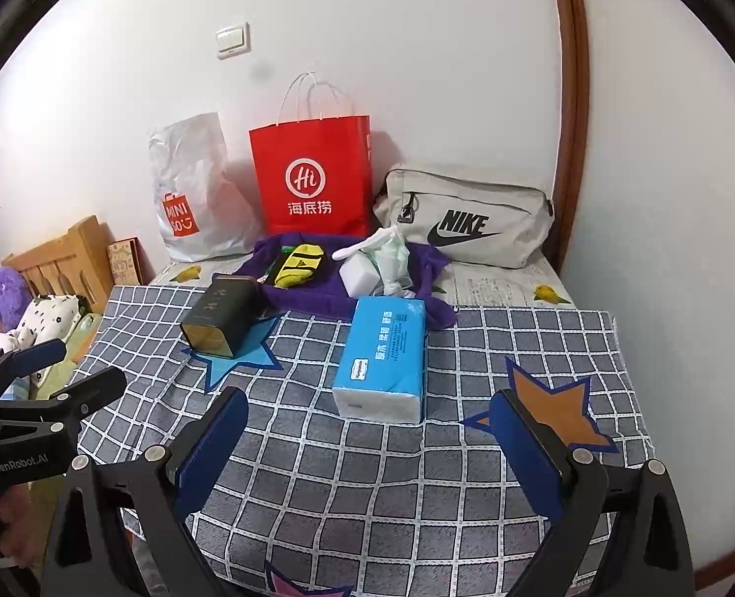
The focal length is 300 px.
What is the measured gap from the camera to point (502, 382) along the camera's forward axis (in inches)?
13.56

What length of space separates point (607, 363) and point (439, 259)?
353 millimetres

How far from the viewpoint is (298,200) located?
1.976 feet

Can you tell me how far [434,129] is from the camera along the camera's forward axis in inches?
23.92

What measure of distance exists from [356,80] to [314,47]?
13.4 centimetres

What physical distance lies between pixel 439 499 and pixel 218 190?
0.639 m

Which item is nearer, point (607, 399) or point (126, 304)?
point (607, 399)

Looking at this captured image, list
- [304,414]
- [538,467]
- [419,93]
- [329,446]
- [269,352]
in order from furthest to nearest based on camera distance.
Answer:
1. [419,93]
2. [269,352]
3. [304,414]
4. [329,446]
5. [538,467]

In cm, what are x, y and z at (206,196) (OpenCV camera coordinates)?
(-32.3, -20.6, 52.2)

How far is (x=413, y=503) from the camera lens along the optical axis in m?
0.220

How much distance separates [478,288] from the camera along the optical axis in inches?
20.24

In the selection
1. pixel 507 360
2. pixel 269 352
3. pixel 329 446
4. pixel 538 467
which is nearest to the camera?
pixel 538 467

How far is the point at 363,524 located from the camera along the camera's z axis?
0.208 m

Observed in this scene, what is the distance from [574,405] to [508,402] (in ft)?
1.003

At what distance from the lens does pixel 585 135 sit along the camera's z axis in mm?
503

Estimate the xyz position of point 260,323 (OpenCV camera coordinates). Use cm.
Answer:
(-16.7, 3.8, 45.5)

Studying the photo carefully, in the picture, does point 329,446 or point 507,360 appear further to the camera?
point 507,360

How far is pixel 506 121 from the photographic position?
1.878 ft

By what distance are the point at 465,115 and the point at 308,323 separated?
22.43 inches

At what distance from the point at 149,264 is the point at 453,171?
989 mm

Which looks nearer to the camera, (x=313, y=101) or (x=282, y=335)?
(x=282, y=335)

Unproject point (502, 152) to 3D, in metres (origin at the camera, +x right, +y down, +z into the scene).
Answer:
(0.323, -0.354, 0.619)

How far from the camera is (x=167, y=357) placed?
1.261ft
